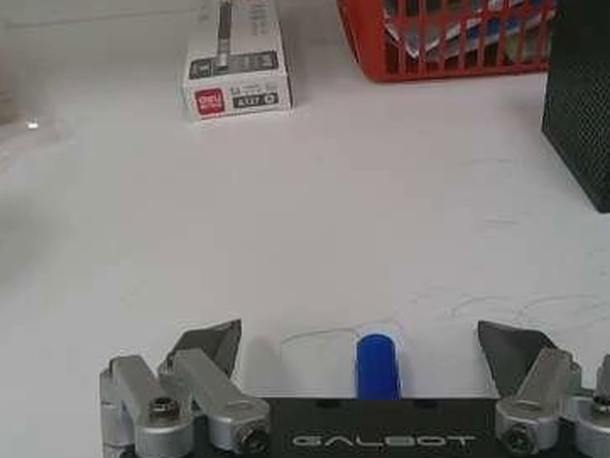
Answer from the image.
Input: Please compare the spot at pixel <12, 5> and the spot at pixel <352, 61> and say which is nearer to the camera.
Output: the spot at pixel <352, 61>
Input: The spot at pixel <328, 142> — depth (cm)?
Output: approx. 33.5 centimeters
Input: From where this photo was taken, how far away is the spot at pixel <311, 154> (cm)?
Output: approx. 32.8 centimeters
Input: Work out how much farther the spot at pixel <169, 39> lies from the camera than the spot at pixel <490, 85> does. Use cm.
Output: approx. 10.1 centimeters
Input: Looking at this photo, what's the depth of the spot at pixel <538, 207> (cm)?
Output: approx. 27.6 centimeters
